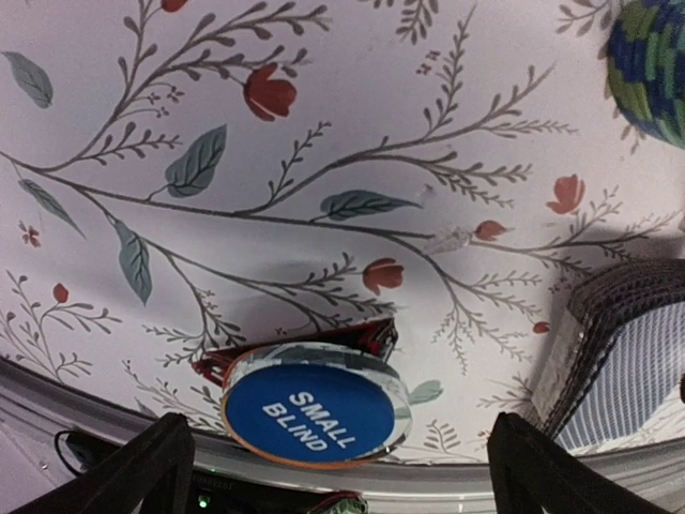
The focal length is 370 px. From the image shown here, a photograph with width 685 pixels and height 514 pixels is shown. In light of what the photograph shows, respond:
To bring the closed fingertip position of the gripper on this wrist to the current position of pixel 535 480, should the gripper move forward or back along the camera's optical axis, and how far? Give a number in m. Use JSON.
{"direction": "back", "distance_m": 0.028}

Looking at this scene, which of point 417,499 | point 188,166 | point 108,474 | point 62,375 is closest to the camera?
point 108,474

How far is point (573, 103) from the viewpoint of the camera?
0.238ft

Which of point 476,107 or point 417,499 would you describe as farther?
point 417,499

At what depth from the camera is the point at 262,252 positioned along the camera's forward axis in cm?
9.8

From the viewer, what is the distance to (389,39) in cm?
6.9

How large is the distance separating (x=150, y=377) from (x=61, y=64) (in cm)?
12.0

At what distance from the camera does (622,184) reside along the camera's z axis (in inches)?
3.25

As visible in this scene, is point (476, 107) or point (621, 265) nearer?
point (476, 107)

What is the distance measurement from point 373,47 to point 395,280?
6.1 centimetres

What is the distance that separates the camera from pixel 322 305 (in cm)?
10.7

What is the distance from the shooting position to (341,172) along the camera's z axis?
0.281 feet

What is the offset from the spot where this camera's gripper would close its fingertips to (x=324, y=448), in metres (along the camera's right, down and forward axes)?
(-0.005, 0.009, 0.008)

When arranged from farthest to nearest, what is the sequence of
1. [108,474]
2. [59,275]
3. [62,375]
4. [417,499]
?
[417,499], [62,375], [59,275], [108,474]

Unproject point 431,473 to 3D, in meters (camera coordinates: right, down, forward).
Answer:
(0.055, 0.132, 0.186)

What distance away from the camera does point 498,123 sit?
7.7cm

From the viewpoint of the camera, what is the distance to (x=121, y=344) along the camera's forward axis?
0.122 m

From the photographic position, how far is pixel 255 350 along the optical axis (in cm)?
9.3

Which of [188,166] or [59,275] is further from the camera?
[59,275]

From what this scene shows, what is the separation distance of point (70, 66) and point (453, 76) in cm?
9.7

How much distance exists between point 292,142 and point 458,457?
0.170 meters

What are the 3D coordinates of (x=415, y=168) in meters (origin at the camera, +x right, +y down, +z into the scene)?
(0.018, -0.020, 0.084)

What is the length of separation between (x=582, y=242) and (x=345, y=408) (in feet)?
0.276

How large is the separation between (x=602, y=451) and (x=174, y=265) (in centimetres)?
26.7

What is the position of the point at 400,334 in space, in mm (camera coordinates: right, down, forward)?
(19, 26, 113)

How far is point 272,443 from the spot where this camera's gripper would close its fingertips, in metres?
0.024

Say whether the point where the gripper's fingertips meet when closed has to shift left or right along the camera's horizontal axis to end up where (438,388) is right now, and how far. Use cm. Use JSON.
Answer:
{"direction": "right", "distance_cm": 3.7}
